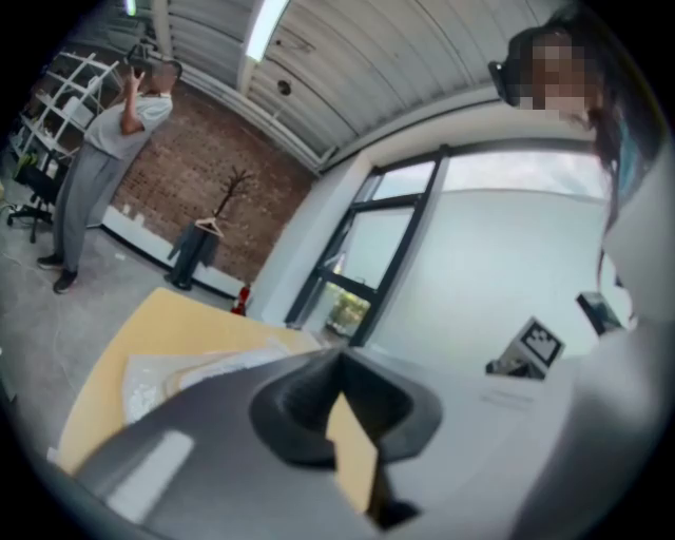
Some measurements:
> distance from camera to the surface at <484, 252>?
About 29.4in.
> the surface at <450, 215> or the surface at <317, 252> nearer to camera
The surface at <450, 215>.
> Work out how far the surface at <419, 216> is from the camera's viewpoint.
About 40.8in.
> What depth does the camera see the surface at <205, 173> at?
About 66.2in.
